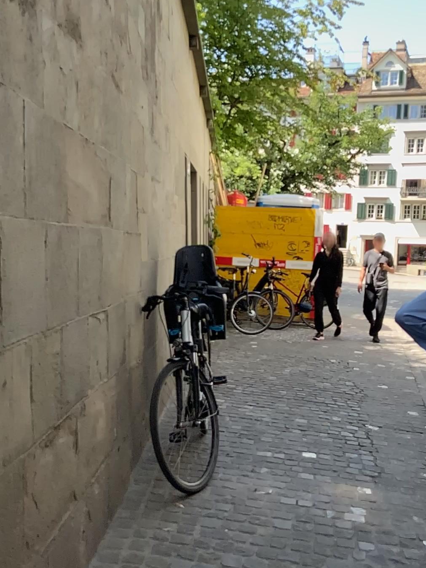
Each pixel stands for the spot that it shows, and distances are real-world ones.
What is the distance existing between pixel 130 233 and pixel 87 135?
1119 mm

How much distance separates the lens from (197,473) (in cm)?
381

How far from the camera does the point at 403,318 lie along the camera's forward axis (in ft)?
6.85

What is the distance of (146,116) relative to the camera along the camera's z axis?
447 cm

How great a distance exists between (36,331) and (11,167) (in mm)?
515

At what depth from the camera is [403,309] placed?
213 centimetres

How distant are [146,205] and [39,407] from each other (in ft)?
8.22

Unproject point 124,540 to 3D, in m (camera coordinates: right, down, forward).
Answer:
(-0.38, 1.10, 2.90)

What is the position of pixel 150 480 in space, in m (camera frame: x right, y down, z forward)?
(-0.34, 1.06, 3.67)

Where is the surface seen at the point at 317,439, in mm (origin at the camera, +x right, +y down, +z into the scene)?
(737, 1092, 4738)

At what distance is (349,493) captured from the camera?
3720 millimetres

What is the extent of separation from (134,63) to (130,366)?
178 centimetres

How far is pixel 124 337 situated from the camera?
3.64 meters

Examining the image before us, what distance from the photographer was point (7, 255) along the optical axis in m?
1.84

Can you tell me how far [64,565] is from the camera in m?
2.41

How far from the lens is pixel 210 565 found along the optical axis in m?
2.75

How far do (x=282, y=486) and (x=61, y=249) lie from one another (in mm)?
2082
